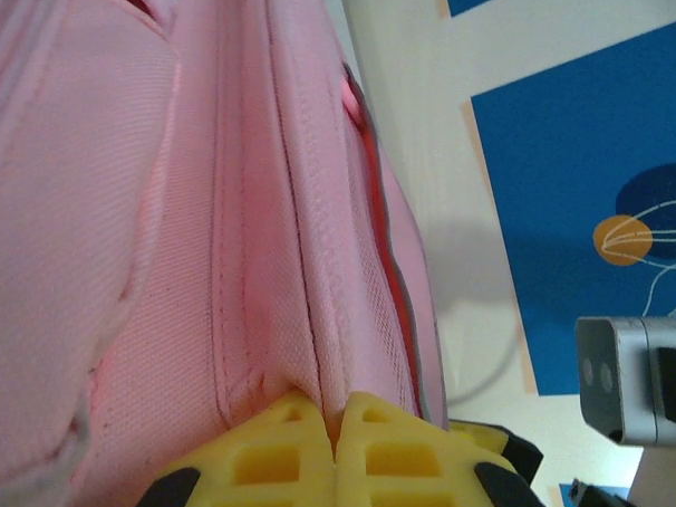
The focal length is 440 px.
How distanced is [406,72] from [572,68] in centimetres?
21.4

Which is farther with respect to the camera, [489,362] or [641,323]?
[489,362]

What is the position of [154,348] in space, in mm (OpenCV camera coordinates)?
(-40, 21, 94)

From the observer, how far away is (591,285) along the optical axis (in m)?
0.559

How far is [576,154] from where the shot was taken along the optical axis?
54.9 centimetres

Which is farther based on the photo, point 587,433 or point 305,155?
point 587,433

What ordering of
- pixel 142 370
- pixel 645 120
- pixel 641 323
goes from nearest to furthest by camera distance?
pixel 142 370, pixel 641 323, pixel 645 120

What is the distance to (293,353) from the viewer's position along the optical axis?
9.2 centimetres

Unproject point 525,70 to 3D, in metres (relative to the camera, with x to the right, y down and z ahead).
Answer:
(0.242, -0.235, 0.563)

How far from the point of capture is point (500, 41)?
57.3 cm

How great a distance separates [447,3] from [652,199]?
362 mm

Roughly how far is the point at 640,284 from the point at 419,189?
302 millimetres

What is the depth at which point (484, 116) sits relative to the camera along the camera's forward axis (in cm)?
59.2

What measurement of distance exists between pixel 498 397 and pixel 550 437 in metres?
0.083

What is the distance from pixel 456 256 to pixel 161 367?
1.893 ft

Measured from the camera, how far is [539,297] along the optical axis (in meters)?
0.588

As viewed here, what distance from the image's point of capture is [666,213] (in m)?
0.515

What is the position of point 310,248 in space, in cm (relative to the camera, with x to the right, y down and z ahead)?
(-0.6, -0.1, 9.7)

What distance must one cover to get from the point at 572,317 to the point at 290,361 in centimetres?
57.8

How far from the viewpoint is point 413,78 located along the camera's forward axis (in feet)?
2.064

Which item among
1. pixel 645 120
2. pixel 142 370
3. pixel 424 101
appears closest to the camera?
pixel 142 370

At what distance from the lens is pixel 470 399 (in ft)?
2.120

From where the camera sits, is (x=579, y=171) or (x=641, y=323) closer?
(x=641, y=323)
